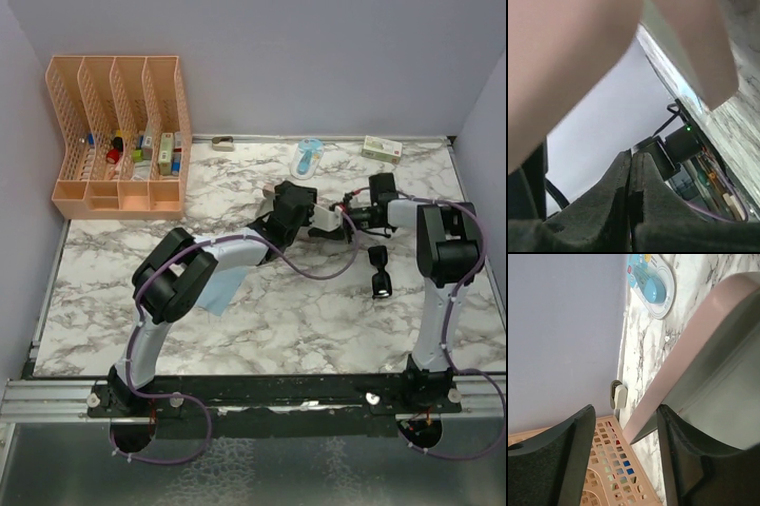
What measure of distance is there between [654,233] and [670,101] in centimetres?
96.6

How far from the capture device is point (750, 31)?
11.7 cm

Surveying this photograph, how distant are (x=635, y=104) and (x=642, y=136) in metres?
0.111

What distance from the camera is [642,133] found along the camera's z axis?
1.025 metres

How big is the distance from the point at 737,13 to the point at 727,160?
0.412 metres

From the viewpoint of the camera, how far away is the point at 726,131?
325 mm

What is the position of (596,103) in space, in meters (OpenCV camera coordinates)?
(-0.099, -0.060, 0.938)

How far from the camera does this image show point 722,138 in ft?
1.258

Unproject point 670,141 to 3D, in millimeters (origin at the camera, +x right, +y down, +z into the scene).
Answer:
(69, 29, 678)

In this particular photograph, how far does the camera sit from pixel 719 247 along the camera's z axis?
0.033 metres

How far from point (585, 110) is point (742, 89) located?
31.01 inches

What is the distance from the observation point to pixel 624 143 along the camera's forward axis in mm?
1031

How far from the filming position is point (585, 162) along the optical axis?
103.2 centimetres

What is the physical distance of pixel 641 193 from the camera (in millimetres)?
96

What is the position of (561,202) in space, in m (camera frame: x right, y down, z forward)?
(-0.113, 0.119, 0.560)

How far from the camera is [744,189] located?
1.711 feet
